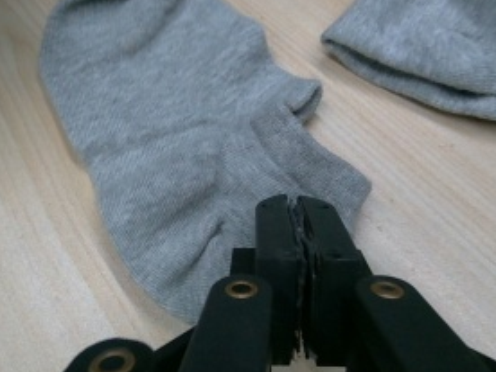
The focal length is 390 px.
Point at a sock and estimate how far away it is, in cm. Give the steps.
Pixel: (184, 110)
Endpoints: (91, 177), (292, 76)
Apparent size = √((292 − 91)² + (177 − 76)²) = 225 px
True size ≈ 7.7 cm
Distance from the camera = focal length × true size / apparent size = 390 × 7.7 / 225 = 13.3 cm
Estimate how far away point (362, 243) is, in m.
0.117
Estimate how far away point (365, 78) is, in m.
0.144
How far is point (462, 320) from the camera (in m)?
0.107
